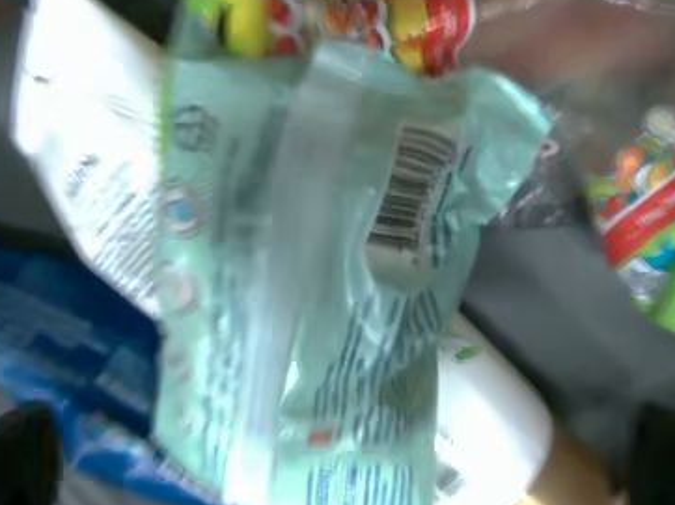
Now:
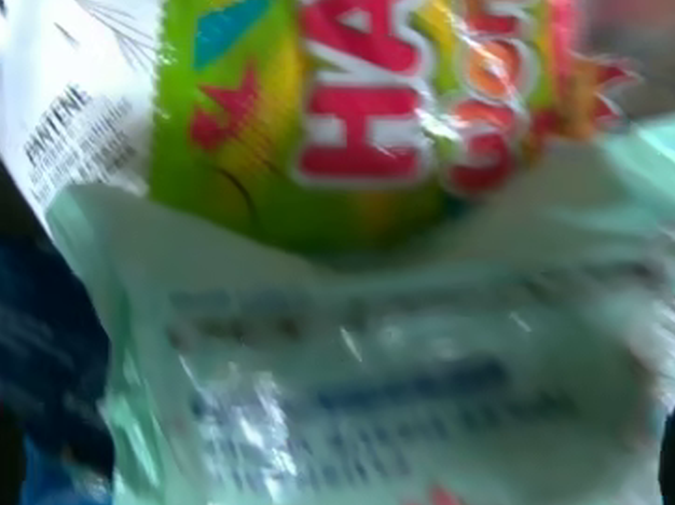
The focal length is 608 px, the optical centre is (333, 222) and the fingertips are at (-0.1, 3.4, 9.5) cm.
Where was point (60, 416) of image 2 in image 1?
[94, 389]
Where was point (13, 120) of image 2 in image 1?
[54, 175]
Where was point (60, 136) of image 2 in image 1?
[83, 188]
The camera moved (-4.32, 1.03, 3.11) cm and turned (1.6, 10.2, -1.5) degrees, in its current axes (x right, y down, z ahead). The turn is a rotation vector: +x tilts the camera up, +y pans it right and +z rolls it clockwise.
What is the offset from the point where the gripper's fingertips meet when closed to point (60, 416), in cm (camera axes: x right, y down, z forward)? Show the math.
Same point in image 1: (94, 389)
Lens distortion: small
Without the rotation = (94, 389) rotated by (-1.6, -10.2, 1.5) degrees = (-50, 416)
Shift in x = -50 - 60 = -110 px
Pixels from centre = -50 - 333 = -383 px
Depth = (focal length · move right - pixels from centre · move ahead) / shift = (608 · (-4.32) - (-383) · 3.11) / (-110) = (-2626.56 - (-1191.13)) / (-110) = -1435.43 / (-110) = 13.0 cm
Right of the camera = (x - centre x) · depth / focal length = (60 - 333) · 13.0 / 608 = -5.8 cm
Down from the camera = (y - centre y) · depth / focal length = (416 - 222) · 13.0 / 608 = 4.1 cm
From the fingertips = (right, down, depth) - fingertips = (-5.8, 4.1, 13.0) - (-0.1, 3.4, 9.5) = (-5.7, 0.7, 3.5) cm
Would the fingertips close on that exact spot? no
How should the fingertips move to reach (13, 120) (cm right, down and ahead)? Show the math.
Same point in image 1: (54, 175)
Lens distortion: small
Without the rotation = (54, 175) rotated by (-1.6, -10.2, 1.5) degrees = (-88, 178)
Shift in x = -88 - 13 = -101 px
Pixels from centre = -88 - 333 = -421 px
Depth = (focal length · move right - pixels from centre · move ahead) / shift = (608 · (-4.32) - (-421) · 3.11) / (-101) = (-2626.56 - (-1309.31)) / (-101) = -1317.25 / (-101) = 13.0 cm
Right of the camera = (x - centre x) · depth / focal length = (13 - 333) · 13.0 / 608 = -6.8 cm
Down from the camera = (y - centre y) · depth / focal length = (120 - 222) · 13.0 / 608 = -2.2 cm
From the fingertips = (right, down, depth) - fingertips = (-6.8, -2.2, 13.0) - (-0.1, 3.4, 9.5) = (-6.7, -5.6, 3.5) cm
Would the fingertips close on that exact spot? no
